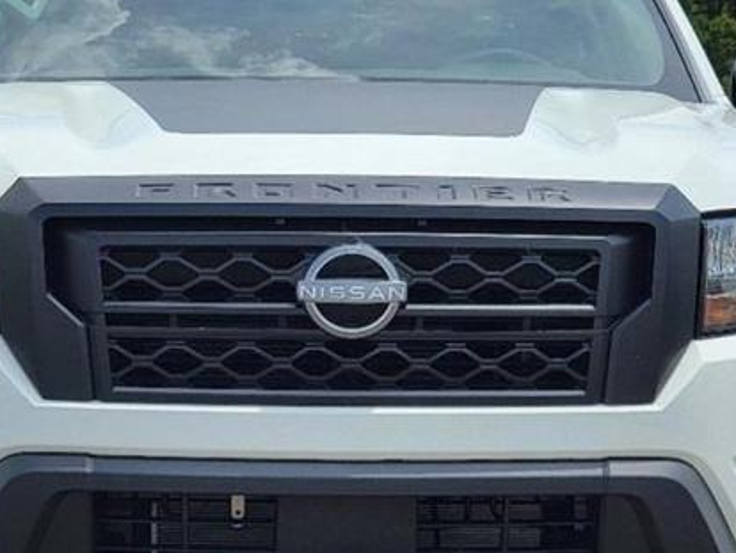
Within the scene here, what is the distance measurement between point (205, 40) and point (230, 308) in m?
1.23

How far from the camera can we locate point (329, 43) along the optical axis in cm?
423

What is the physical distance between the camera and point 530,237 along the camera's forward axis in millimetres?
3143

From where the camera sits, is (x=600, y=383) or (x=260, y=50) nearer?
(x=600, y=383)

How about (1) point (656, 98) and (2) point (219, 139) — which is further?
(1) point (656, 98)

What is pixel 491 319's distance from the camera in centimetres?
315

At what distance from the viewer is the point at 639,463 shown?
3.10 metres

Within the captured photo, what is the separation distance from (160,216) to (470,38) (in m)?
1.40

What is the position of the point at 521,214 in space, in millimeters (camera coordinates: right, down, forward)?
(233, -94, 3131)

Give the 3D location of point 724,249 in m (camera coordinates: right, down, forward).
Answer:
(0.55, -0.04, 3.23)

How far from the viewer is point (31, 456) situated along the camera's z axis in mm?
3039

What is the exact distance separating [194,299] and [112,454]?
27 cm

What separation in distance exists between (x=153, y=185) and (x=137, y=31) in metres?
1.18

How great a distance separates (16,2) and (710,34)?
70.8 metres

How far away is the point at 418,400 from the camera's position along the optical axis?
311cm

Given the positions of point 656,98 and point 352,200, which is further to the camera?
point 656,98

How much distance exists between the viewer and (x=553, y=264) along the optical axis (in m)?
3.16

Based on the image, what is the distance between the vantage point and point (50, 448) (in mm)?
3034

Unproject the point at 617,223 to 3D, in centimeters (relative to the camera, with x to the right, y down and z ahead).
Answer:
(38, -8, 315)

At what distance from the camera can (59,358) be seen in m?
3.07

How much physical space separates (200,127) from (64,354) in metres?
0.50
